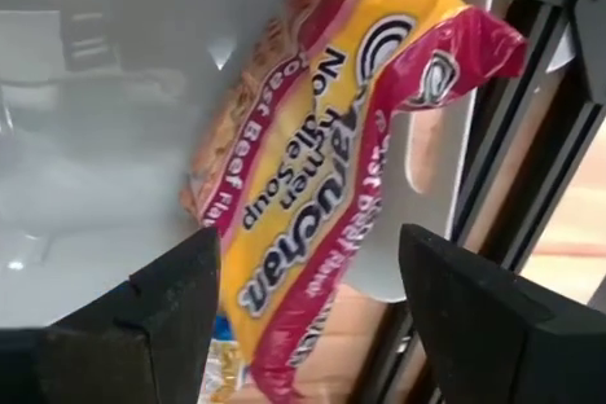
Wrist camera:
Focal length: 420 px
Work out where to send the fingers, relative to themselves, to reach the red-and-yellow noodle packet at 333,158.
0.6 cm to the right, 1.6 cm up and 1.9 cm forward to get there.
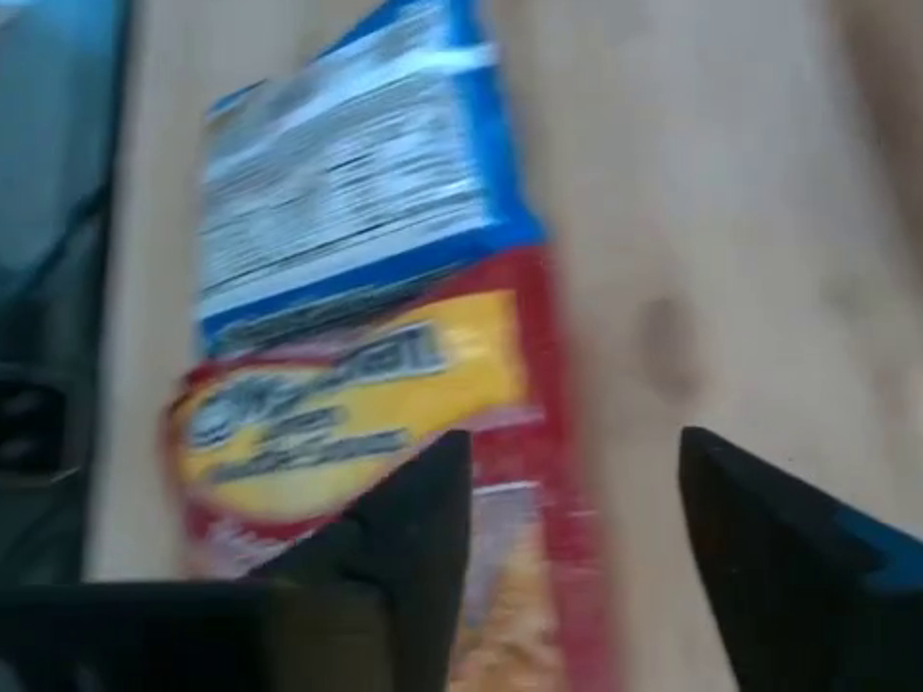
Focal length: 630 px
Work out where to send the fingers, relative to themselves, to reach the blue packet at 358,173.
6.4 cm to the left, 3.7 cm up and 11.0 cm forward to get there.
